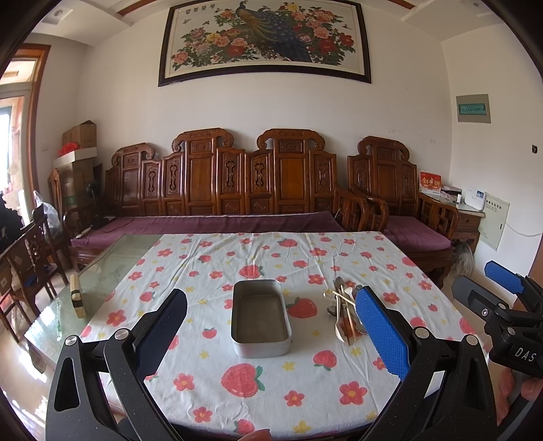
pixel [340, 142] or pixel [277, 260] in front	pixel [277, 260]
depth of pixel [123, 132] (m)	1.43
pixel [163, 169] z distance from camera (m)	1.52
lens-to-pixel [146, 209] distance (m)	1.57
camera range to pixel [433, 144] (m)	1.44
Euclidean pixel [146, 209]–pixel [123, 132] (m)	0.82
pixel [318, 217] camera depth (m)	1.46
